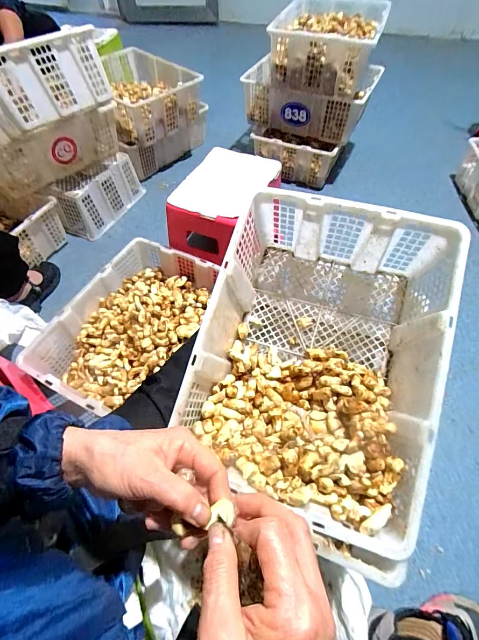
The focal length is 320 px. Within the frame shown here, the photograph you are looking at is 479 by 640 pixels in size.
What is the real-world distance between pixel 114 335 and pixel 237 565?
0.73 metres

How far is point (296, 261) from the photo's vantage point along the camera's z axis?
2.215ft

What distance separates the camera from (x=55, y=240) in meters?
1.06

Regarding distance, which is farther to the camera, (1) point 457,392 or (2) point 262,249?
(1) point 457,392

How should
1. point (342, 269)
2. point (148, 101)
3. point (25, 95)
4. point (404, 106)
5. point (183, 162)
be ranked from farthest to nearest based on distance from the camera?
point (404, 106) > point (183, 162) > point (148, 101) > point (25, 95) > point (342, 269)

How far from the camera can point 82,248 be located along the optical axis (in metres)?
1.15

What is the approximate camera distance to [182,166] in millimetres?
1390

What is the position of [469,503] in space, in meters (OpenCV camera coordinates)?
(0.496, 0.396, 0.707)

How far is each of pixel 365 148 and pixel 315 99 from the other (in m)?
0.49

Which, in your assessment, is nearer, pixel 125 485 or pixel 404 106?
pixel 125 485

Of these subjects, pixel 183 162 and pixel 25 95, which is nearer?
pixel 25 95

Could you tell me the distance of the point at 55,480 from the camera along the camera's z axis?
242 mm

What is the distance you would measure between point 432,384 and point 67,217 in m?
1.17

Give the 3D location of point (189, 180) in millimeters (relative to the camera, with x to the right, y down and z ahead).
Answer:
(-136, -375, 858)

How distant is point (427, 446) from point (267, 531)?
323 mm

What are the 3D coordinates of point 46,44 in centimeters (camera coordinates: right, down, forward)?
(-45.0, -64.0, 73.7)

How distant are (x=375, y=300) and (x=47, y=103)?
3.033 feet

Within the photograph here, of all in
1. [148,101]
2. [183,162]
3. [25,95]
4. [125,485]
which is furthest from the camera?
[183,162]

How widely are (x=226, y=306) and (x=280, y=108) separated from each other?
98.7 centimetres

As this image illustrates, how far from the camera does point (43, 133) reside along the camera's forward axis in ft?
2.99

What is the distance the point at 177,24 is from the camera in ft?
6.29

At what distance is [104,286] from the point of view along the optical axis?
2.834 feet

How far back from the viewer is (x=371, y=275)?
643 mm
